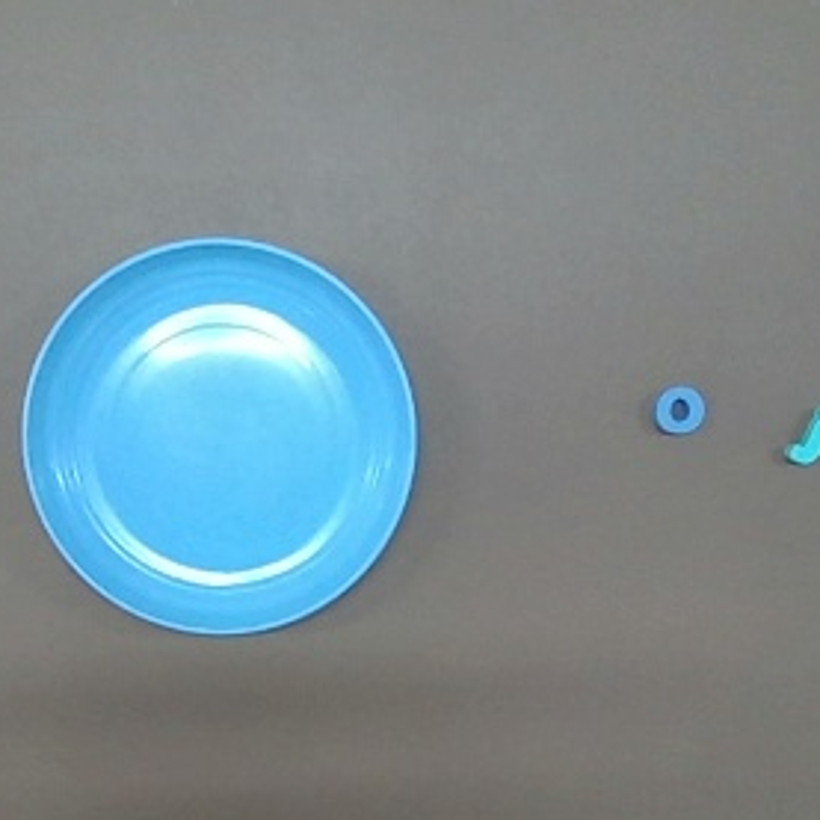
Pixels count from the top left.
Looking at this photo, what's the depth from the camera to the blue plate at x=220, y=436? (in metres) Estimated at 0.591 metres.
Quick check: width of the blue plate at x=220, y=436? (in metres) Just about 0.198 metres.
